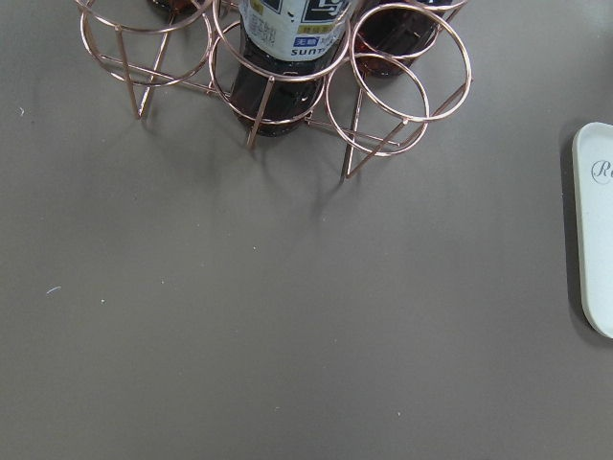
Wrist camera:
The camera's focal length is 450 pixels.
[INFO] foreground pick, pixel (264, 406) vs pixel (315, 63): pixel (315, 63)
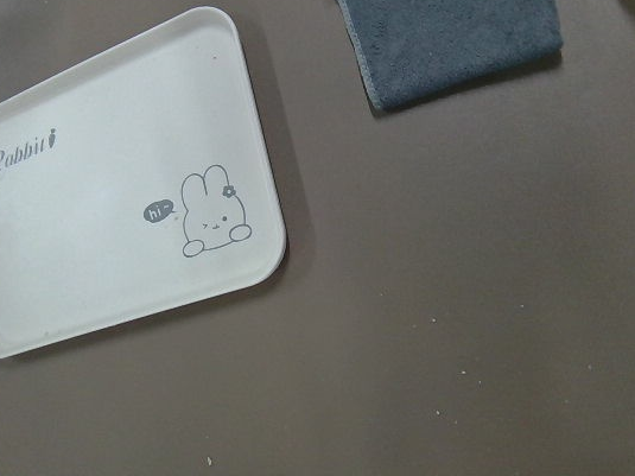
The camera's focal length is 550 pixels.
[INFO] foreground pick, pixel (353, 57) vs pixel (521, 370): pixel (521, 370)
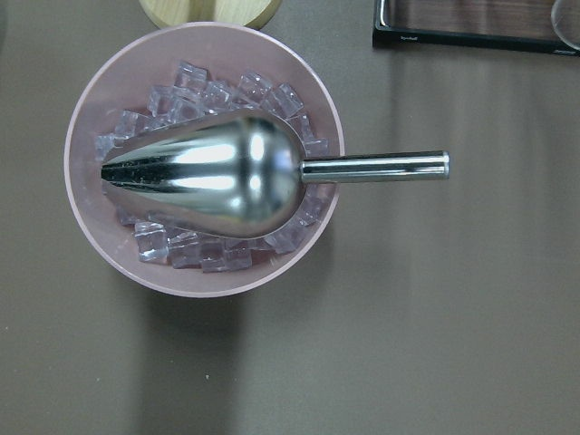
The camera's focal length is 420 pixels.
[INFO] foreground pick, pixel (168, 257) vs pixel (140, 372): pixel (168, 257)
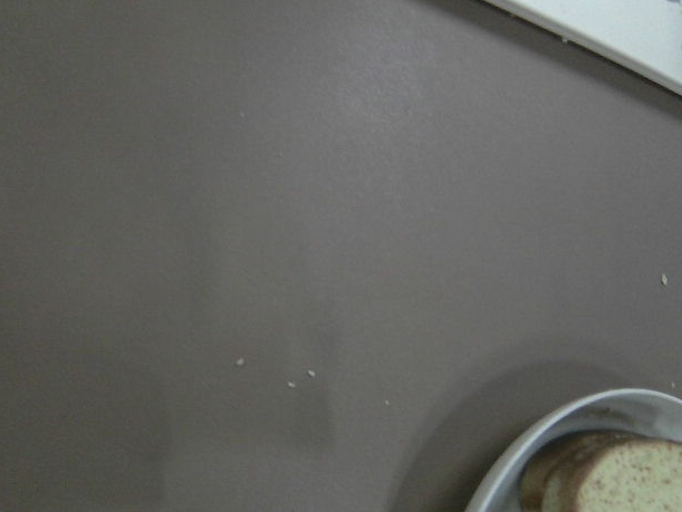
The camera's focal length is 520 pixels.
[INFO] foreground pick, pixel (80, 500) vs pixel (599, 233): pixel (80, 500)
